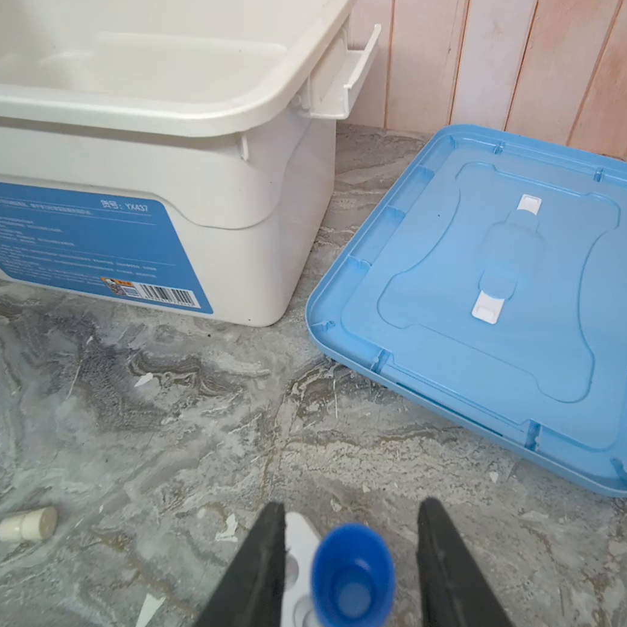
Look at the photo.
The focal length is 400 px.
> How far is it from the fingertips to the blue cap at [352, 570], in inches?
about 0.8 inches
